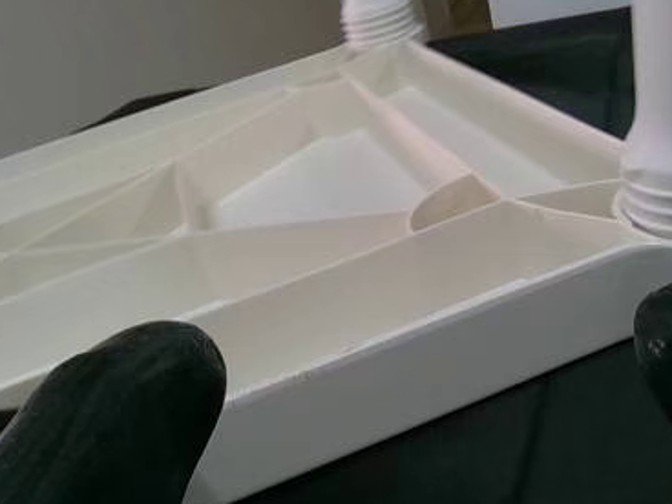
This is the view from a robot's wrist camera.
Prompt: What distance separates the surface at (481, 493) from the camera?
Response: 17.2 centimetres or so.

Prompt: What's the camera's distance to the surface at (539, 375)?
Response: The camera is 19.7 centimetres from the surface at (539, 375).

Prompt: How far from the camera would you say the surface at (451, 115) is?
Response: The surface at (451, 115) sits about 34.9 centimetres away.

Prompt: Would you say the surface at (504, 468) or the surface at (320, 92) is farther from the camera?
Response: It would be the surface at (320, 92).

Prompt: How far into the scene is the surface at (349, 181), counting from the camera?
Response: Roughly 34.0 centimetres from the viewpoint.

